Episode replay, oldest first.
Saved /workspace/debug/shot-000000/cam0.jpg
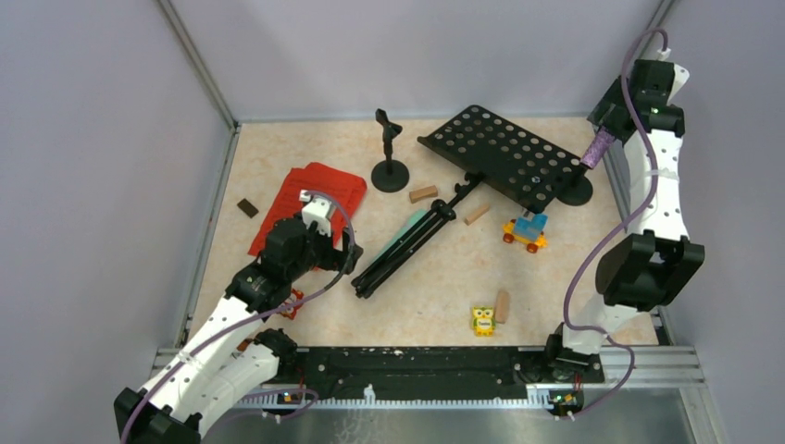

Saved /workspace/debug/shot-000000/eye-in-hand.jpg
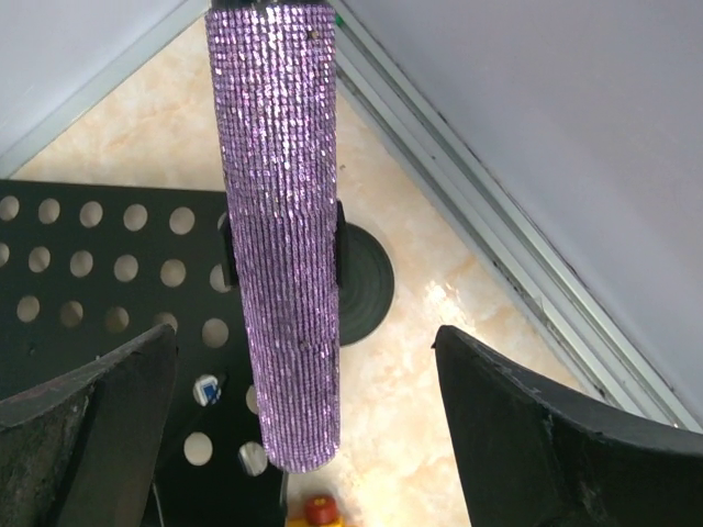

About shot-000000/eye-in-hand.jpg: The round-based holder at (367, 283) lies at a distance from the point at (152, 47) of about 30.7 centimetres.
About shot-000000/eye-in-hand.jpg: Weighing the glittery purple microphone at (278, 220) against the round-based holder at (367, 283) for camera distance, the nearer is the glittery purple microphone.
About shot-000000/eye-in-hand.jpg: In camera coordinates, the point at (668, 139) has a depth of 23.1 centimetres.
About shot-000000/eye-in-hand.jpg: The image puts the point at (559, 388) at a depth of 9.9 centimetres.
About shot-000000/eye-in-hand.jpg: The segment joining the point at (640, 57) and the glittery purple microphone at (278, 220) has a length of 17.6 centimetres.
